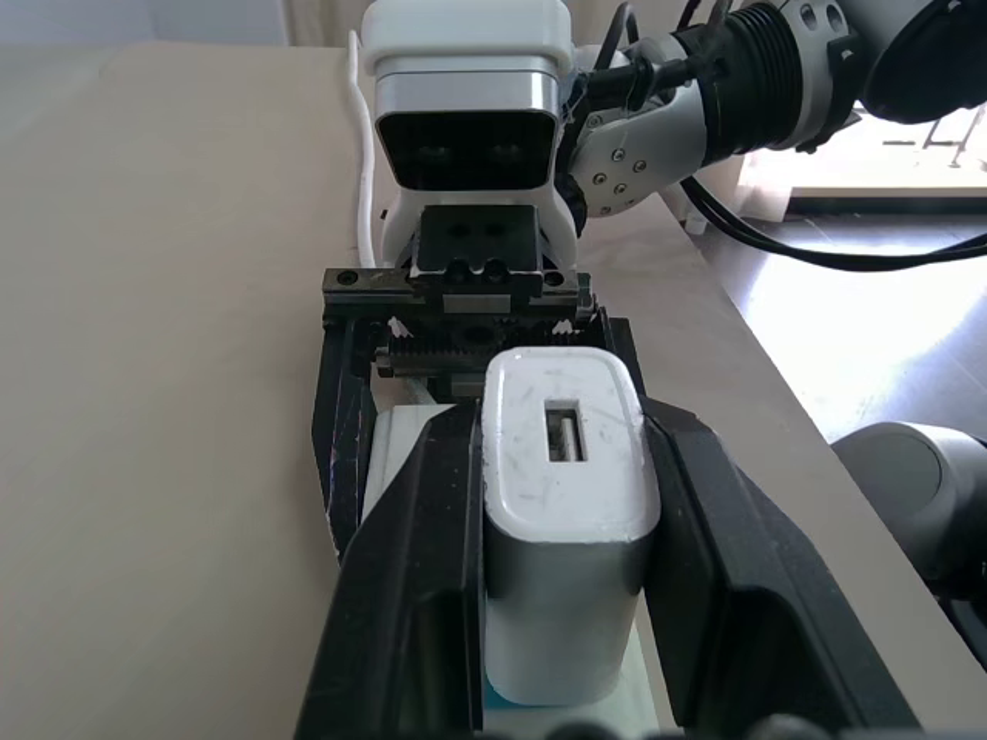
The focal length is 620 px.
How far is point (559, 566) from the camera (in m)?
0.074
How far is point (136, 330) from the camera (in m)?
0.241
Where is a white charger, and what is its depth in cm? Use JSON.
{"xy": [562, 509], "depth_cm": 7.4}
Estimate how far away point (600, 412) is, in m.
0.086
